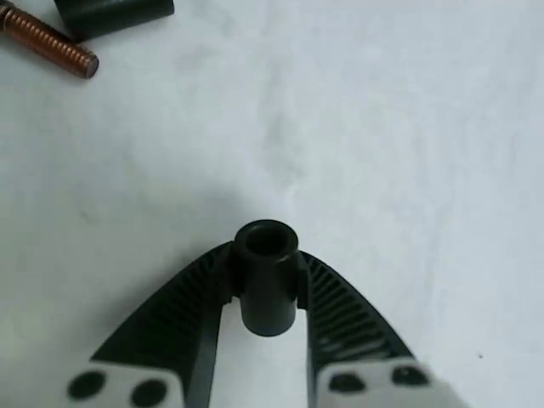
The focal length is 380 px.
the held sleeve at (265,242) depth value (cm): 12.0
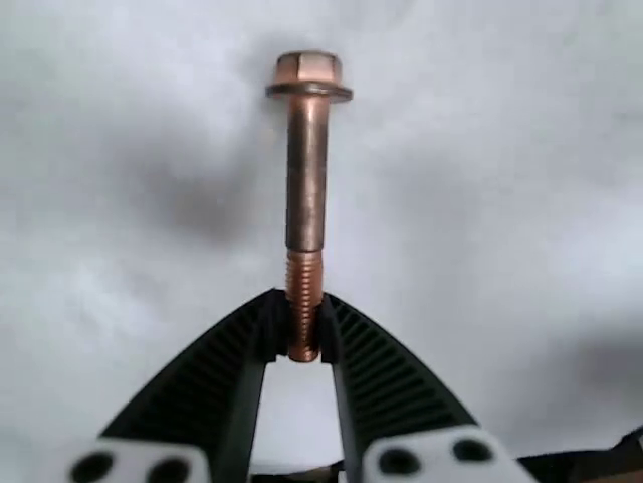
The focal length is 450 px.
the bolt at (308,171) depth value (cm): 11.0
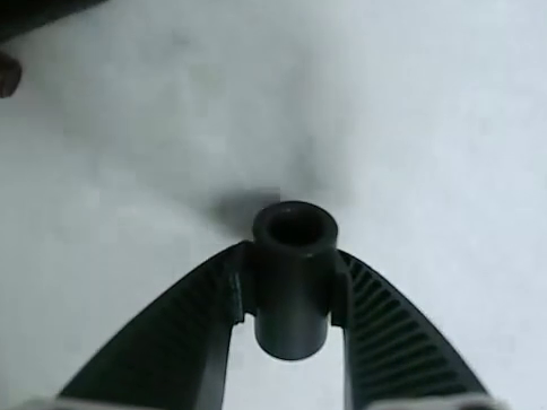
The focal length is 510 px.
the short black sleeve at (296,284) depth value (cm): 11.0
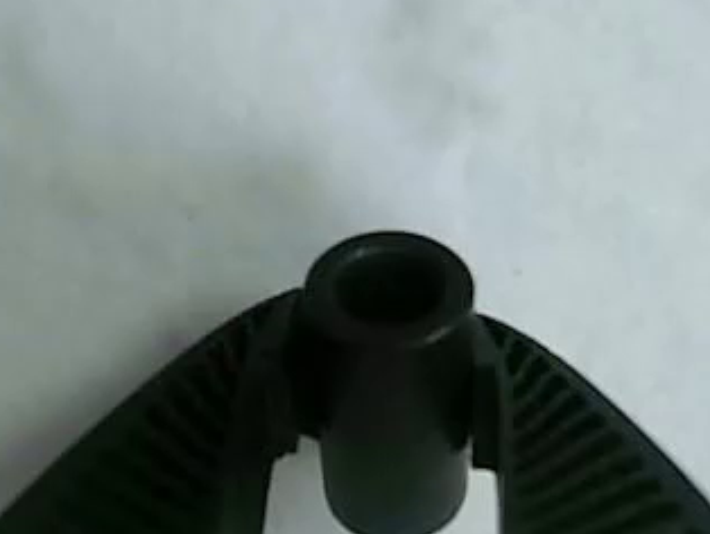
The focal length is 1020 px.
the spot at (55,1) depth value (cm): 13.3
